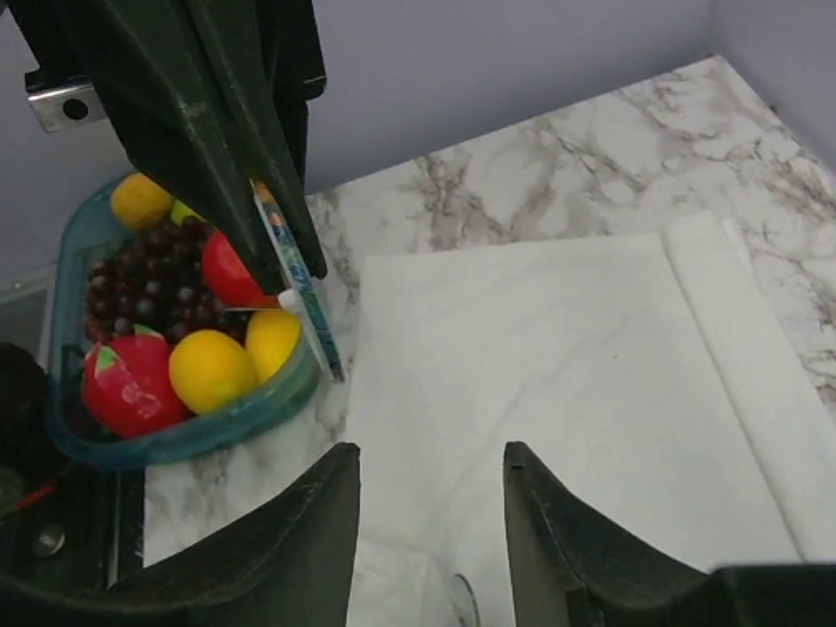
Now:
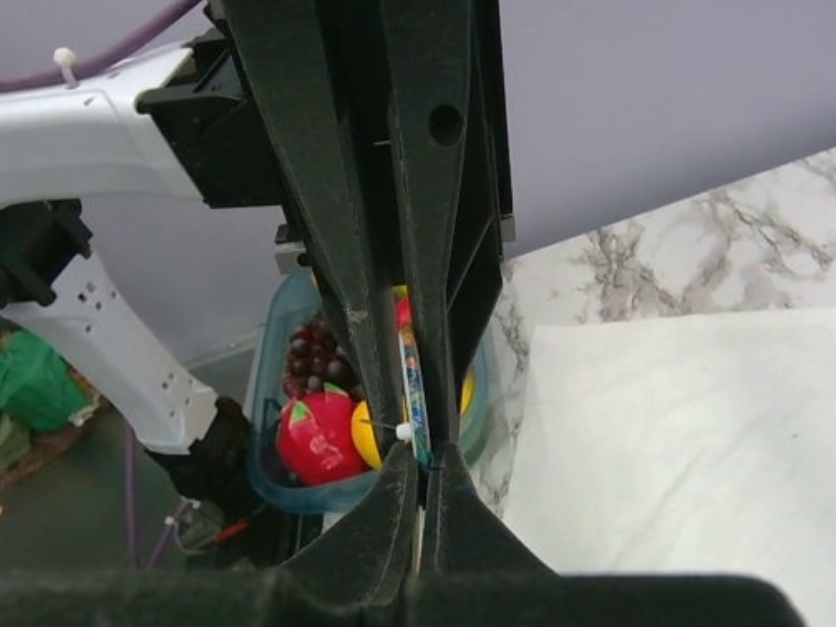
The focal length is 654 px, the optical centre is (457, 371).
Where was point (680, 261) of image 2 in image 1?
[507, 188]
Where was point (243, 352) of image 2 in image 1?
[32, 294]
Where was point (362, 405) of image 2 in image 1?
[180, 347]
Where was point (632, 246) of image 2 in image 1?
[460, 173]
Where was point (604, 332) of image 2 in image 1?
[436, 261]
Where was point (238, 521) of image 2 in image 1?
[41, 485]
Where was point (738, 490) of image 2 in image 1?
[566, 410]
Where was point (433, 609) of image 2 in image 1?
on the gripper
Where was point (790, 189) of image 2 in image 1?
[607, 119]
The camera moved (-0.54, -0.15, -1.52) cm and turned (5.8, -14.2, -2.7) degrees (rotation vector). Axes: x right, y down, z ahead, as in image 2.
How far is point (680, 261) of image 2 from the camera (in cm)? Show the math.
Same point in image 1: (507, 188)
Lens distortion: small
With the camera's turn undone = (507, 188) rotated by (-5.8, 14.2, 2.7) degrees = (681, 257)
Shift in y = 257 - 261 = -4 px, too small to triangulate
Depth by eye ≈ 69.1 cm
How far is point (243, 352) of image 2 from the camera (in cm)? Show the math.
Same point in image 1: (32, 294)
Lens distortion: small
With the camera's turn undone = (32, 294) rotated by (-5.8, 14.2, 2.7) degrees = (238, 352)
Shift in x = 238 - 243 = -5 px, too small to triangulate
Depth by eye ≈ 89.1 cm
